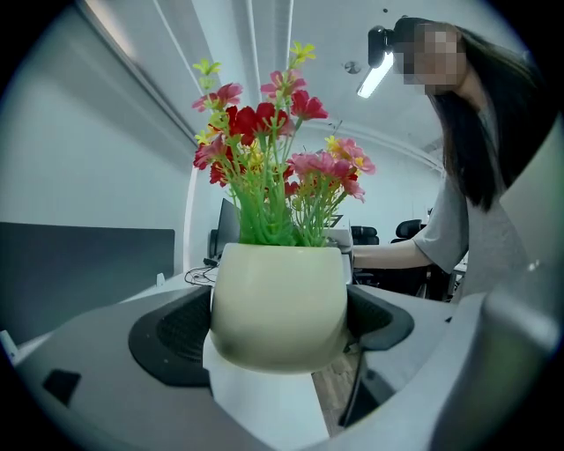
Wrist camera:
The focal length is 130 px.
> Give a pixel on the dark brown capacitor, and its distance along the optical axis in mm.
No dark brown capacitor in view.
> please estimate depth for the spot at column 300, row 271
About 69 millimeters.
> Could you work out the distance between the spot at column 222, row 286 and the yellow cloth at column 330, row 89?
Not visible.
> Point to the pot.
column 278, row 305
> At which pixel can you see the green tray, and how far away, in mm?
No green tray visible.
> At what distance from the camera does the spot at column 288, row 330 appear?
About 60 millimeters.
